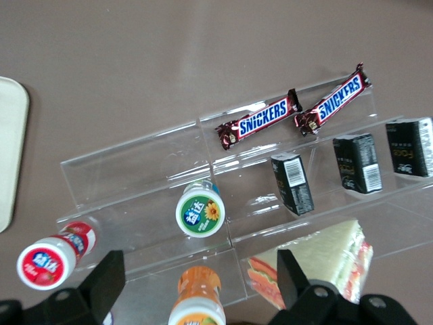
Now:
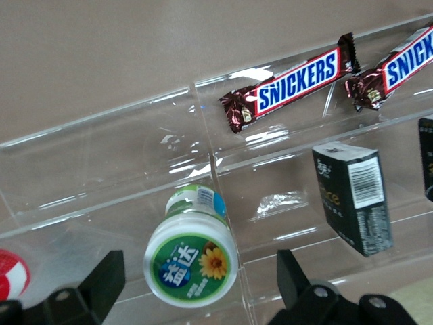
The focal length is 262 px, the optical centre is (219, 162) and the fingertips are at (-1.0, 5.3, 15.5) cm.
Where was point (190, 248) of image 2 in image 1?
[200, 202]
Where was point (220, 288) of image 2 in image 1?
[216, 225]
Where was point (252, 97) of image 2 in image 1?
[235, 127]
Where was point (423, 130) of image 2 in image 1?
[334, 145]
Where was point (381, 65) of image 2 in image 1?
[315, 107]
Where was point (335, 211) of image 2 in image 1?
[282, 192]
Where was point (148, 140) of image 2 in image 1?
[169, 155]
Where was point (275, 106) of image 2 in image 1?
[250, 132]
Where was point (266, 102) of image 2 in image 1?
[244, 130]
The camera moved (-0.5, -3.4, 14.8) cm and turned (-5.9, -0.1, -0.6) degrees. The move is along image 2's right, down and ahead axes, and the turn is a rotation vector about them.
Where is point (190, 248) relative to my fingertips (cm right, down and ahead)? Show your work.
In image 1: (200, 202)
Lens distortion: small
Without the rotation = (200, 202) rotated by (5.9, 0.1, 0.6) degrees = (200, 175)
Parallax in y = 175 - 248 = -73 px
Pixels from centre = 175 - 162 = 13 px
Depth = (focal length * move down - pixels from centre * move ahead) / parallax = (262 * (-3.4) - 13 * 14.8) / (-73) = (-890.8 - 192.4) / (-73) = -1083.2 / (-73) = 14.8 cm
Right of the camera = (x - centre x) * depth / focal length = (190 - 219) * 14.8 / 262 = -1.6 cm
Down from the camera = (y - centre y) * depth / focal length = (248 - 162) * 14.8 / 262 = 4.9 cm
From the fingertips = (right, down, depth) - fingertips = (-1.6, 4.9, 14.8) - (-1.0, 5.3, 15.5) = (-0.6, -0.4, -0.7) cm
If I closed now, would that point be between the fingertips? yes
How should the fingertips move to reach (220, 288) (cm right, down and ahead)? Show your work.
In image 1: (216, 225)
Lens distortion: small
Without the rotation = (216, 225) rotated by (5.9, 0.1, 0.6) degrees = (216, 197)
Parallax in y = 197 - 288 = -91 px
Pixels from centre = 197 - 162 = 35 px
Depth = (focal length * move down - pixels from centre * move ahead) / parallax = (262 * (-3.4) - 35 * 14.8) / (-91) = (-890.8 - 518) / (-91) = -1408.8 / (-91) = 15.5 cm
Right of the camera = (x - centre x) * depth / focal length = (220 - 219) * 15.5 / 262 = 0.1 cm
Down from the camera = (y - centre y) * depth / focal length = (288 - 162) * 15.5 / 262 = 7.5 cm
From the fingertips = (right, down, depth) - fingertips = (0.1, 7.5, 15.5) - (-1.0, 5.3, 15.5) = (1.1, 2.2, 0.0) cm
If I closed now, would that point be between the fingertips? no
